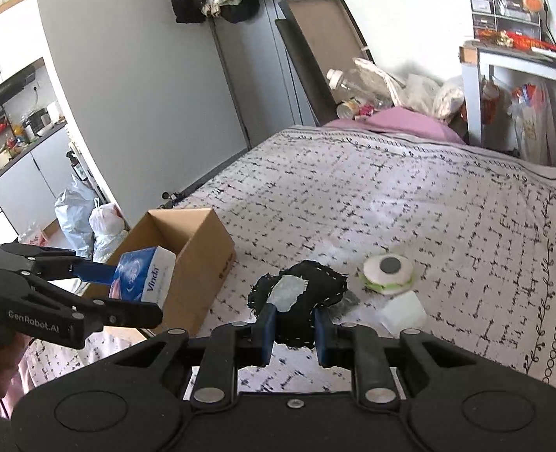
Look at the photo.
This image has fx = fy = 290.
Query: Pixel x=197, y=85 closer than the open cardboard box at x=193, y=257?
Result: no
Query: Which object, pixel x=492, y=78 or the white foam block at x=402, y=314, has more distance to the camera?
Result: pixel x=492, y=78
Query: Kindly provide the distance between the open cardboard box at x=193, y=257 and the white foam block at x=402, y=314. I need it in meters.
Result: 0.262 meters
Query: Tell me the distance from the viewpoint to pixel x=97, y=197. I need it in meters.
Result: 1.454 meters
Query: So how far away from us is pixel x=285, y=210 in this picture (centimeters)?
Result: 53.1 centimeters
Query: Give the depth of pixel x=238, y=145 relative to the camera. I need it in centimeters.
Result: 189.3 centimeters
